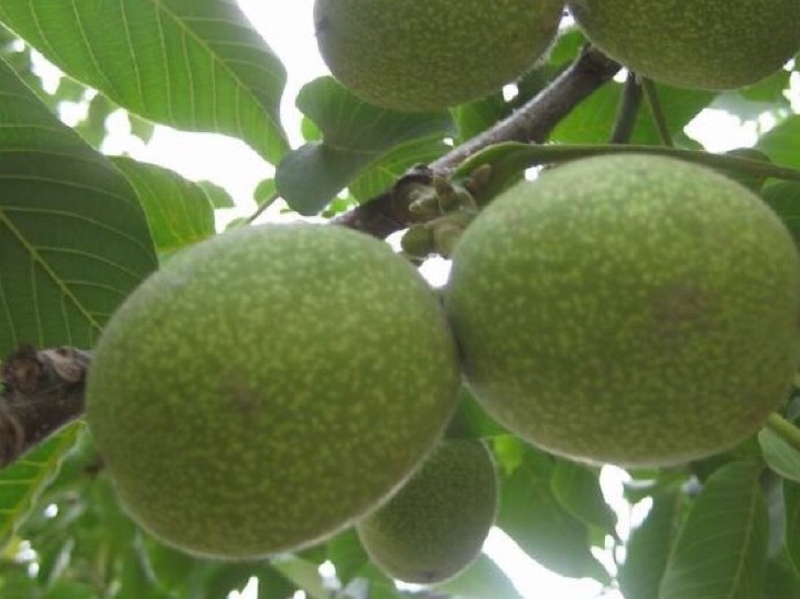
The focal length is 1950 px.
<question>Note to self: check how much farther the overlapping leaf at (346, 143) is from the camera than the speckled green husk at (271, 387). I need it in cm. Roughly is fine.</question>
<answer>12</answer>
<question>In this picture, how far from the camera is the surface at (560, 337)? I need it in cm. Roughly is fine.</question>
<answer>28</answer>
<question>In this picture, how far from the camera is the surface at (742, 282)? I need it in cm. Roughly is fine.</question>
<answer>28</answer>
<question>What's the camera depth reading for the surface at (543, 334)? I need it in cm. Roughly is fine.</question>
<answer>28</answer>
<question>Is the separation between the surface at (143, 309) and the camera under 10 centimetres? Write 1 for yes and 0 for no.</question>
<answer>0</answer>
